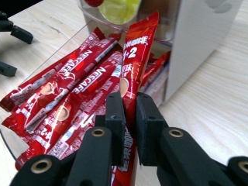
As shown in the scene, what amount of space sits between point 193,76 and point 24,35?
1.087ft

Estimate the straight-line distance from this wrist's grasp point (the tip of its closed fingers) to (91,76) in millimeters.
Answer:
74

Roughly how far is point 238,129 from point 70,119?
18.4 cm

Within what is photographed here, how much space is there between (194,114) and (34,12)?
0.482 m

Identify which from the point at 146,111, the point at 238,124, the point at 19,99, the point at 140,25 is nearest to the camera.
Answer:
the point at 146,111

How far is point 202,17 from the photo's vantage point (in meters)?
0.151

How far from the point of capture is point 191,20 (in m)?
0.137

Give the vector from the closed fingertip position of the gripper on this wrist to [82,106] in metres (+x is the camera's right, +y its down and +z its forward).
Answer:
(-0.040, 0.007, 0.047)

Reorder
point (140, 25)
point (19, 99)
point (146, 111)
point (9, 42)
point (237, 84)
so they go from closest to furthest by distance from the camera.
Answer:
point (146, 111) < point (140, 25) < point (19, 99) < point (237, 84) < point (9, 42)

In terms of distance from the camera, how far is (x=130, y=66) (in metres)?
0.099

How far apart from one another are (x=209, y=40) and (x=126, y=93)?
0.160 meters

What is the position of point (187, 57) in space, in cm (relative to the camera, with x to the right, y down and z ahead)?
(6.4, -3.6, 17.7)

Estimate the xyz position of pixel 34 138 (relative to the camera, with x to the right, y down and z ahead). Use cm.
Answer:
(-8.5, 4.3, 15.3)

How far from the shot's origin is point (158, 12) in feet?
0.399

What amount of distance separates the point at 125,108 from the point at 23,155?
12.0 centimetres

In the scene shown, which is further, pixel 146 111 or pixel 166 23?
pixel 166 23

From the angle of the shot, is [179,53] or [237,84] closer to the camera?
[179,53]

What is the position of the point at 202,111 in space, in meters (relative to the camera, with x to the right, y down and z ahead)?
(0.095, 0.022, 0.215)

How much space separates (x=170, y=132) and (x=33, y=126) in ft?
0.453

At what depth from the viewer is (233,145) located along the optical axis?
0.187 metres

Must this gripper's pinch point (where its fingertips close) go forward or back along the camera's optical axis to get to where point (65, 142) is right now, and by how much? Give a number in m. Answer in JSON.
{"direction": "forward", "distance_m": 0.026}

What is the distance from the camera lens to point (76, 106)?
164 millimetres

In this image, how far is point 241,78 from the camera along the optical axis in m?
0.240

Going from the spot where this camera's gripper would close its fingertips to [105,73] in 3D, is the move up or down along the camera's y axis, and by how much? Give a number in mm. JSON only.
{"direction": "up", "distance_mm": 27}

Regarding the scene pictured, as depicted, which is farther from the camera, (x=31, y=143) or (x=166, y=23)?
(x=31, y=143)

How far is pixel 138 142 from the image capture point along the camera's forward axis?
3.30 inches

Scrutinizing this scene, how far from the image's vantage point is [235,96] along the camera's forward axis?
22.3cm
